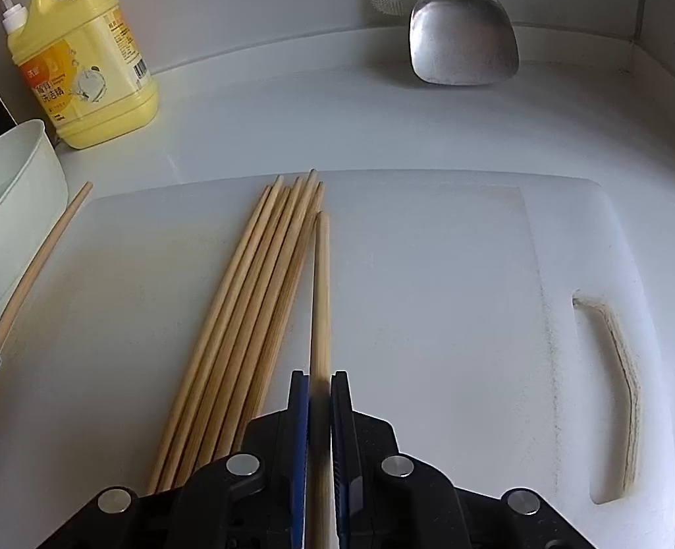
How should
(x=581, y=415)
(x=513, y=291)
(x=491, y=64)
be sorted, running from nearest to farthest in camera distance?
1. (x=581, y=415)
2. (x=513, y=291)
3. (x=491, y=64)

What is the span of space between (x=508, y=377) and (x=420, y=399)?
0.038m

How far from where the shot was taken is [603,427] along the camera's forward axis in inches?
5.18

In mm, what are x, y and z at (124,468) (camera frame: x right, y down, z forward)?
(-97, 88, 151)

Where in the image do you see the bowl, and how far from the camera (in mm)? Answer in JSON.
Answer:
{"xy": [5, 213], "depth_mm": 222}

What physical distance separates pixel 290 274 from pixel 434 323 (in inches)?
2.88

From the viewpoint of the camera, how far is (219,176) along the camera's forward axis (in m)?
0.292

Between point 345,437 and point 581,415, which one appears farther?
point 581,415

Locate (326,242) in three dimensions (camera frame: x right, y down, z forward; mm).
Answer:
(-5, -14, 184)

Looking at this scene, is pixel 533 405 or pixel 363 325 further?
pixel 363 325

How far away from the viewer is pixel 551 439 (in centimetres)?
13.3

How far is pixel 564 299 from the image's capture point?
6.71 inches

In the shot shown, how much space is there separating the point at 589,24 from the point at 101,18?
50.0 cm

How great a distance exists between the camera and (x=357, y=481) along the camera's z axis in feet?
0.232

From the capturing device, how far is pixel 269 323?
18.2cm

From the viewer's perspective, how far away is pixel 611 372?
5.71 inches

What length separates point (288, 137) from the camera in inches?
12.21

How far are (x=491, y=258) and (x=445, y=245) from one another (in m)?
0.025
